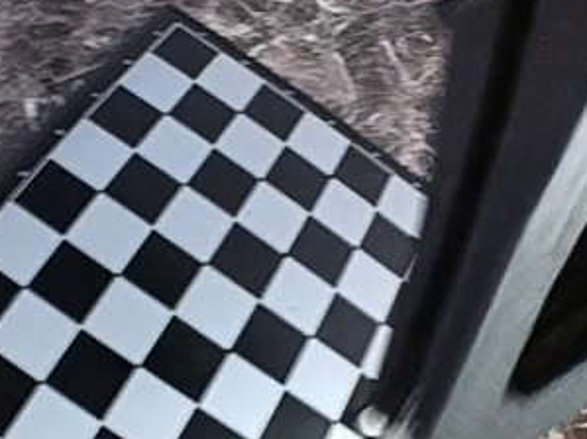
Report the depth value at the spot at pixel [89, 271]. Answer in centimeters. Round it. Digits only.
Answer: 30
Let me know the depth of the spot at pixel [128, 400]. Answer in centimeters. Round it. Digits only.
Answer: 28
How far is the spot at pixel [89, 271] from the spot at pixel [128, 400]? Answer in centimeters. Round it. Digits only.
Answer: 6
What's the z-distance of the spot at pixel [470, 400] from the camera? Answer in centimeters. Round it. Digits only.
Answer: 10
